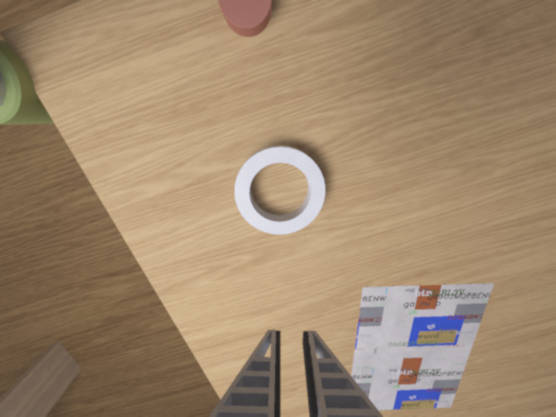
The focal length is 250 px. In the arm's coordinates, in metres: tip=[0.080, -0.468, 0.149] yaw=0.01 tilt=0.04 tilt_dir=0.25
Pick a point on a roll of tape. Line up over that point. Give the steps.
Roll of tape: at (280, 220)
Spot straight below the gripper: (277, 193)
Offset right in the image ~ 0.005 m
Offset up in the image ~ -0.031 m
Image right, in the arm's axes = (cos(yaw), sin(yaw)) = (cos(0.01), sin(0.01)) = (1.000, 0.010)
Image up, in the arm's axes = (-sin(yaw), cos(yaw)) = (-0.010, 1.000)
Move = offset right * image right + offset up * image up = 0.005 * (1.000, 0.010) + (-0.031) * (-0.010, 1.000) = (0.005, -0.031) m
New position = tip + move = (0.080, -0.468) + (0.005, -0.031) = (0.085, -0.499) m
Distance to move = sqrt(0.005**2 + (-0.031)**2) = 0.031 m
Already lined up (within 0.02 m)? 0.031 >= 0.02, so no
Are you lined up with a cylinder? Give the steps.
Cylinder: at (246, 15)
Spot straight below the gripper: (277, 193)
Offset right in the image ~ -0.033 m
Offset up in the image ~ 0.185 m
Image right, in the arm's axes = (cos(yaw), sin(yaw)) = (cos(0.01), sin(0.01)) = (1.000, 0.010)
Image up, in the arm's axes = (-sin(yaw), cos(yaw)) = (-0.010, 1.000)
Move = offset right * image right + offset up * image up = -0.033 * (1.000, 0.010) + 0.185 * (-0.010, 1.000) = (-0.035, 0.185) m
New position = tip + move = (0.080, -0.468) + (-0.035, 0.185) = (0.045, -0.283) m
Distance to move = sqrt((-0.035)**2 + 0.185**2) = 0.188 m
Lined up (within 0.02 m)? 0.188 >= 0.02, so no
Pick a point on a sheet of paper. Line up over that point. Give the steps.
Sheet of paper: at (416, 342)
Spot straight below the gripper: (277, 193)
Offset right in the image ~ 0.248 m
Offset up in the image ~ -0.266 m
Image right, in the arm's axes = (cos(yaw), sin(yaw)) = (cos(0.01), sin(0.01)) = (1.000, 0.010)
Image up, in the arm's axes = (-sin(yaw), cos(yaw)) = (-0.010, 1.000)
Move = offset right * image right + offset up * image up = 0.248 * (1.000, 0.010) + (-0.266) * (-0.010, 1.000) = (0.251, -0.264) m
New position = tip + move = (0.080, -0.468) + (0.251, -0.264) = (0.331, -0.732) m
Distance to move = sqrt(0.251**2 + (-0.264)**2) = 0.364 m
Already lined up (within 0.02 m)? 0.364 >= 0.02, so no
